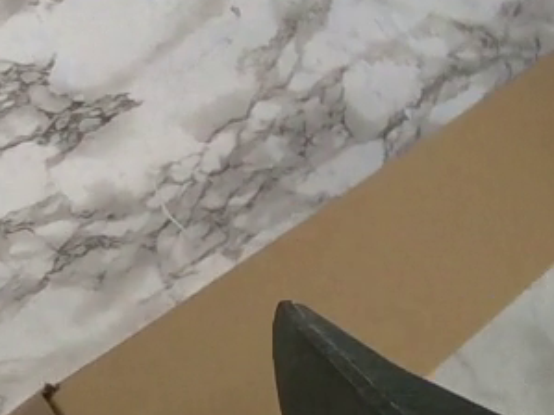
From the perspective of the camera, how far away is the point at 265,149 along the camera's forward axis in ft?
1.646

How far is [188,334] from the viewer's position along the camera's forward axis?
0.753 ft

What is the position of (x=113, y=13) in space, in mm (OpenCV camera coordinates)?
(-101, -120, 491)

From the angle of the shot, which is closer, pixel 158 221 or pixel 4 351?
pixel 4 351

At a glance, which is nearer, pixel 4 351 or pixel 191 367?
pixel 191 367

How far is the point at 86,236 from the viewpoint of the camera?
1.396 ft

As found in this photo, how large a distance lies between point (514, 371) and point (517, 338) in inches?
0.87

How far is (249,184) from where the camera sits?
0.487 m

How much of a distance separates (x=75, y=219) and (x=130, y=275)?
4.3 cm

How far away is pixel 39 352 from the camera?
390mm

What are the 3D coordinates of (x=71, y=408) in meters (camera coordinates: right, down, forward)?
(-0.055, 0.054, 0.209)

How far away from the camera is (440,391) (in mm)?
104

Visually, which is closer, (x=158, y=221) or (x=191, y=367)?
(x=191, y=367)

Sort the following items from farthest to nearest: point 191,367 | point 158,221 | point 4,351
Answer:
point 158,221 > point 4,351 > point 191,367

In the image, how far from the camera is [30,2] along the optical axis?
0.467 meters

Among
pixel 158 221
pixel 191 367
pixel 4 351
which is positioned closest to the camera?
pixel 191 367

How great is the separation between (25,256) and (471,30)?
1.239 ft

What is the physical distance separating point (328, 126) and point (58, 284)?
0.689 feet

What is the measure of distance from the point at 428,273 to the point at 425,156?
4.5 cm

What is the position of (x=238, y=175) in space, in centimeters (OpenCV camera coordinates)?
(-2.5, -1.9, 48.5)

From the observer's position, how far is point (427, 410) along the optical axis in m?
0.098

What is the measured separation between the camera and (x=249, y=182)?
0.487 meters

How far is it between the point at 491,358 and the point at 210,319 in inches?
12.66
